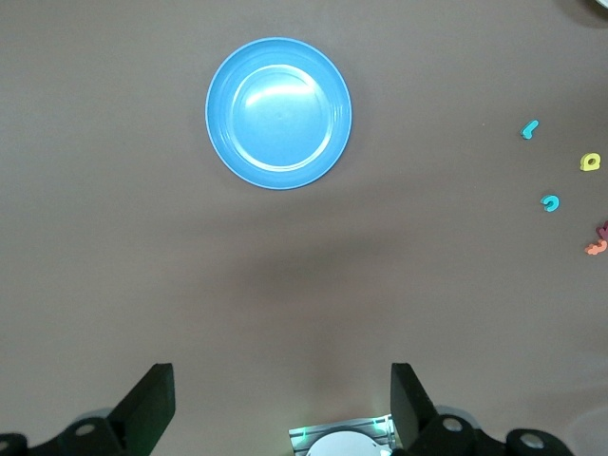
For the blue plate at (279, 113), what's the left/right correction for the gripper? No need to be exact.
Should be 0.03m to the left.
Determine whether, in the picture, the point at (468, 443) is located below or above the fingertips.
The point at (468, 443) appears below the fingertips in the picture.
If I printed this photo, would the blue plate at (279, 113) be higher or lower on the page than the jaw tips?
In the photo, the blue plate at (279, 113) appears higher than the jaw tips.
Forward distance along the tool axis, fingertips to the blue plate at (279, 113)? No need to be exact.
Approximately 0.37m.
